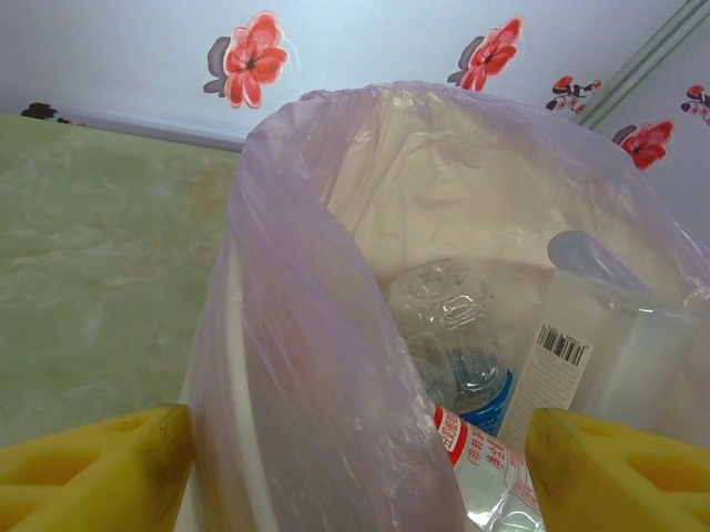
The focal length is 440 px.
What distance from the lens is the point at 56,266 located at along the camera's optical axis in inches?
14.61

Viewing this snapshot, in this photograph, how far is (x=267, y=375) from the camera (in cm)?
8.7

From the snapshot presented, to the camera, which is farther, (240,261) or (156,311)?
(156,311)

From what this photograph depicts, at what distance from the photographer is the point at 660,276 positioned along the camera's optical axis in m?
0.220

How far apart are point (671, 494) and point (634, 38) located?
2.712 feet

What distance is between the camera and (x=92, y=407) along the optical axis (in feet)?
1.055

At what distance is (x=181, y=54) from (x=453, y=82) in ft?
1.216

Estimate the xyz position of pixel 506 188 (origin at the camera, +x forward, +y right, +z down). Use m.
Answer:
(0.232, 0.081, -0.041)

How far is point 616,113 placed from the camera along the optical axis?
2.463ft

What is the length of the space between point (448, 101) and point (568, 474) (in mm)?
166

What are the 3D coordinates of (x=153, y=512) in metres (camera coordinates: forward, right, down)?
(0.077, -0.036, 0.044)

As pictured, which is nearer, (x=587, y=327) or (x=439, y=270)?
(x=587, y=327)

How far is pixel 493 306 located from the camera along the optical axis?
0.270 meters

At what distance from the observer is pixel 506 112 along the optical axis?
0.207m

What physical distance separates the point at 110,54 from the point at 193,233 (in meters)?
0.204

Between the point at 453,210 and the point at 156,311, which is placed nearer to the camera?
the point at 453,210

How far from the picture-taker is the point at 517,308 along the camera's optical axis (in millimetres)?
267

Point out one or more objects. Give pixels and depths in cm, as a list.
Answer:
- red label [477,459]: 16.6 cm
- blue label [488,416]: 24.9 cm
- pink liner [301,278]: 9.7 cm
- barcode [561,345]: 21.9 cm
